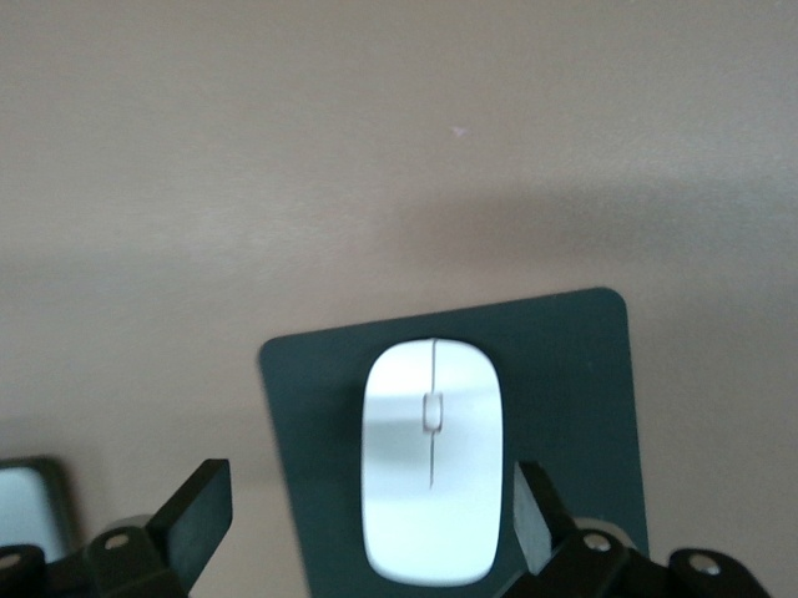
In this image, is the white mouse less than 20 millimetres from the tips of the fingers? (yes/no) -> no
